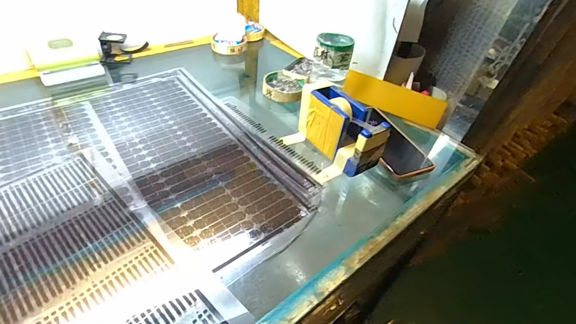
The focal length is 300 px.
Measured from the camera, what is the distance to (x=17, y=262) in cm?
28.6

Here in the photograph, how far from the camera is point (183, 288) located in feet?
0.926

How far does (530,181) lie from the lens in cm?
88.7

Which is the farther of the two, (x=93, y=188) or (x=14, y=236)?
(x=93, y=188)

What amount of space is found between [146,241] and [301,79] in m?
0.411

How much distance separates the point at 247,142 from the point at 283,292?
0.758 ft

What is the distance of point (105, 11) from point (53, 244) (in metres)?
0.791

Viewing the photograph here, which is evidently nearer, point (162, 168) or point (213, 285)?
point (213, 285)

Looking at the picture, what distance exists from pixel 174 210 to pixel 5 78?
479 millimetres

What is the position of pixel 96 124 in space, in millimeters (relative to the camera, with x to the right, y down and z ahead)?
(-295, -57, 454)

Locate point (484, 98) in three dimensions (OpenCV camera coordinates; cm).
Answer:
(30.2, -9.8, 45.7)

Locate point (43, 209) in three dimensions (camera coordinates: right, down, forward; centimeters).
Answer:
(-27.6, 5.4, 33.1)

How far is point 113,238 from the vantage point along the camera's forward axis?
0.312m

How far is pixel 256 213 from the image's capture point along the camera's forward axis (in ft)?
1.164

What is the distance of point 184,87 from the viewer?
1.807 feet

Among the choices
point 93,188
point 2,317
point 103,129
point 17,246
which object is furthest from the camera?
point 103,129

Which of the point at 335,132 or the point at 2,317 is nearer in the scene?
the point at 2,317

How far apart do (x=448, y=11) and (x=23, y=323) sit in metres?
0.725

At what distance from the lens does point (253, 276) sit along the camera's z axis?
30.0 cm

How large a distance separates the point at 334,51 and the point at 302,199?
26.0 cm

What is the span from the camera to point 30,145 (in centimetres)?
40.6

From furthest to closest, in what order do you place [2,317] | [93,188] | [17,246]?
[93,188] > [17,246] > [2,317]

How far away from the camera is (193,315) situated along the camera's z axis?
0.265 metres
